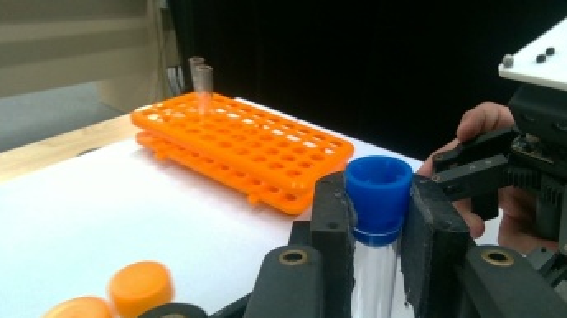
For someone behind the camera facing the same way, is the blue cap at pixel (378, 173) on their right-hand side?
Answer:
Yes.
If the blue cap at pixel (378, 173) were knocked straight sideways toward the closer of the photo's left and right edges, which edge would it head for, left or right?
Answer:
Right.
